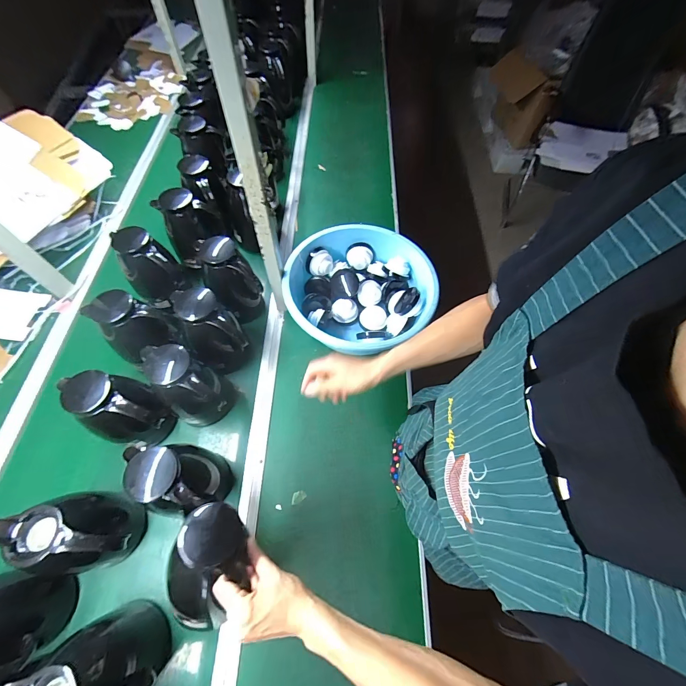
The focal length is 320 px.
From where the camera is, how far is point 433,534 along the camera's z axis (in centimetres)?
49.0

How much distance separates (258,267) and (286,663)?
0.91 metres

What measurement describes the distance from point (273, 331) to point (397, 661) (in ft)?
2.22

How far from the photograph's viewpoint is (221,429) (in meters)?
0.74

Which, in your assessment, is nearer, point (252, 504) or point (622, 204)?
point (622, 204)

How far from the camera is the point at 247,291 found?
81.6 cm

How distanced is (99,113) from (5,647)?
165.0 centimetres

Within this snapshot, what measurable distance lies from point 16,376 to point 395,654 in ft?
3.23

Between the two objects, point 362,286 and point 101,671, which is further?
point 362,286

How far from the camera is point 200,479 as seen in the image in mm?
581

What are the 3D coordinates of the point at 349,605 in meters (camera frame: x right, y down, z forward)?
(0.012, 0.477, 0.579)

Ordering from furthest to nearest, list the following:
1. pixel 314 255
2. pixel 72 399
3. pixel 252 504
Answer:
pixel 314 255
pixel 252 504
pixel 72 399

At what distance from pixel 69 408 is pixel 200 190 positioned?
61.0 centimetres

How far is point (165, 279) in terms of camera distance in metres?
0.75

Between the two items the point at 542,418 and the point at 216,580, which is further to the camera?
the point at 216,580

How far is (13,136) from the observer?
854 millimetres

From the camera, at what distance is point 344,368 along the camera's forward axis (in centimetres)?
54.4

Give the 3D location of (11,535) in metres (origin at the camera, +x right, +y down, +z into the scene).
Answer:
(-0.489, 0.284, 0.469)

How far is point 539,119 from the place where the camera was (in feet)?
6.75

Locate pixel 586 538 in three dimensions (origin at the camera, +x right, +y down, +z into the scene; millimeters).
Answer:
(153, 123, 200)

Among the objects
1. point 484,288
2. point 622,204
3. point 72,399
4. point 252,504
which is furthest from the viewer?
point 484,288

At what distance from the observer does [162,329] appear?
72.9 centimetres

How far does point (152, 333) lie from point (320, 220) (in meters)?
0.80
